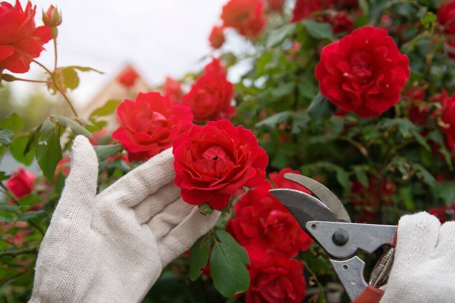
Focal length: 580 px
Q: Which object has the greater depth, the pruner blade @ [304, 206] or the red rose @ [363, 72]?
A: the red rose
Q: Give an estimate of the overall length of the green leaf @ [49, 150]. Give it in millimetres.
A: ~52 mm
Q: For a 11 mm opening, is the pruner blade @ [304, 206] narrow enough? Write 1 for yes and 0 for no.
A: 0
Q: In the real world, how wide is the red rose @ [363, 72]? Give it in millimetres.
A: ~83 mm
